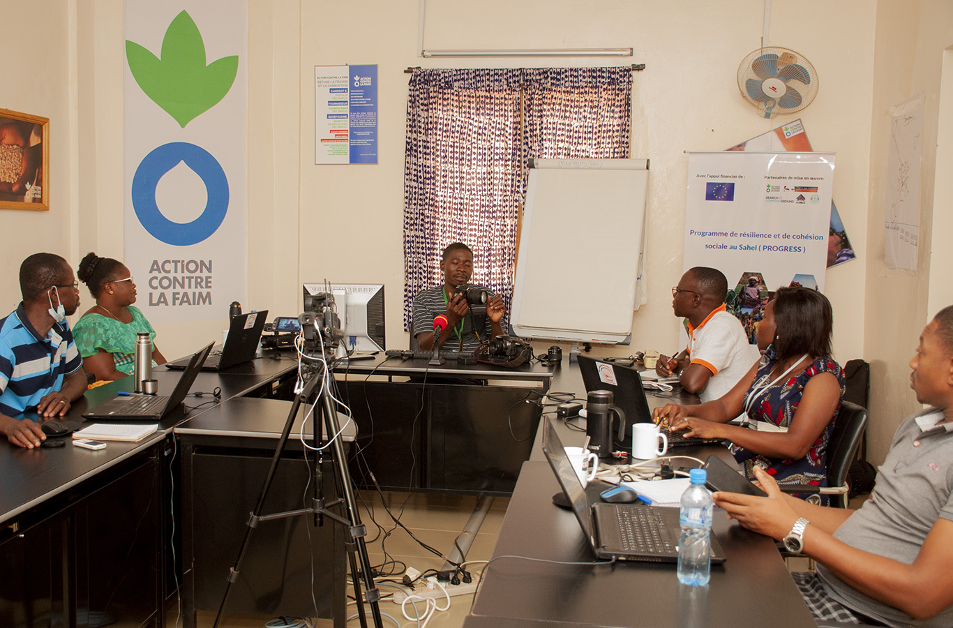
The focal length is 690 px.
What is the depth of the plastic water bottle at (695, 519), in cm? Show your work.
Edges: (698, 467), (692, 585)
Real size ≈ 23.2 cm
Size in the image = √((698 - 692)² + (585 - 467)²) = 118 px
Distance = focal length × real size / size in the image = 690 × 23.2 / 118 = 135.7 cm
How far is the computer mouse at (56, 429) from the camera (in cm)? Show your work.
Edges: (41, 428), (69, 428)
Real size ≈ 9.2 cm
Size in the image = 69 - 41 = 28 px
Distance = focal length × real size / size in the image = 690 × 9.2 / 28 = 226.7 cm
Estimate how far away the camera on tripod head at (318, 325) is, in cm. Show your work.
Edges: (321, 292), (321, 349)
Real size ≈ 19.7 cm
Size in the image = 349 - 292 = 57 px
Distance = focal length × real size / size in the image = 690 × 19.7 / 57 = 238.5 cm
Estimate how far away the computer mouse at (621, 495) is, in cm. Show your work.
Edges: (600, 494), (637, 494)
Real size ≈ 9.0 cm
Size in the image = 637 - 600 = 37 px
Distance = focal length × real size / size in the image = 690 × 9.0 / 37 = 167.8 cm
